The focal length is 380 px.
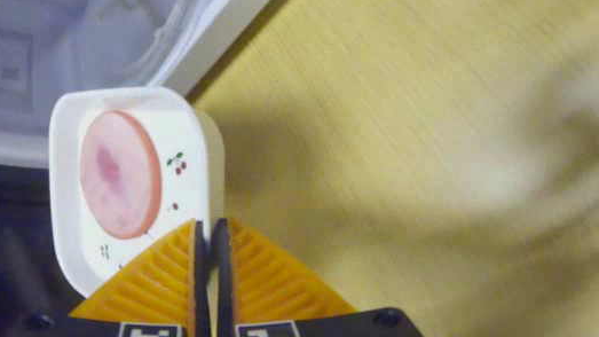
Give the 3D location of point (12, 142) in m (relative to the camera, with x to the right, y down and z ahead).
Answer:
(-0.223, -0.010, 0.224)

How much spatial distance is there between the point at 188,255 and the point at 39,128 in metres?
0.235

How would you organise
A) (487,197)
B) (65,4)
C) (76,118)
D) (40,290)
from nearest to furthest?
(487,197) < (76,118) < (40,290) < (65,4)

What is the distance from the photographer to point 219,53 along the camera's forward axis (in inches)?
9.89

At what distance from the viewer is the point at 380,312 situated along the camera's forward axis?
0.088m

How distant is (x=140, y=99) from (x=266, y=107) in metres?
0.107

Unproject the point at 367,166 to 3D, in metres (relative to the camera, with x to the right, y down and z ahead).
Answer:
(0.038, 0.000, 0.205)

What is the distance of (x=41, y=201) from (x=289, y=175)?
0.690ft

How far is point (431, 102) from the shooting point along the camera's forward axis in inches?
7.10

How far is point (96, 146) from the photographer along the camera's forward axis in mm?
184

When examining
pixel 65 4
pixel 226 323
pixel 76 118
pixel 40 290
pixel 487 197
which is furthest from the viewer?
pixel 65 4

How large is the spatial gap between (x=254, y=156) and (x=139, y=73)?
12.6 cm

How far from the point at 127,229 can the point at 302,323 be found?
13.0cm

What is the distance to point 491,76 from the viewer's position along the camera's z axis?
15.9 cm

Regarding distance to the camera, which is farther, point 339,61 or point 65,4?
point 65,4

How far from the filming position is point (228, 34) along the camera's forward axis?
23.6cm

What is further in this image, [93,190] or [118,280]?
[93,190]

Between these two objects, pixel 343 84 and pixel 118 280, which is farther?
pixel 343 84

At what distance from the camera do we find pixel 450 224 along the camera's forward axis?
17.6 centimetres

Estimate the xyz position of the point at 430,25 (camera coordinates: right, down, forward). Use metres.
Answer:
(0.074, -0.079, 0.175)

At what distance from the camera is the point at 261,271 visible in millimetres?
118

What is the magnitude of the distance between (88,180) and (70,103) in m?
0.054

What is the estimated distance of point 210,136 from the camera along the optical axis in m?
0.144
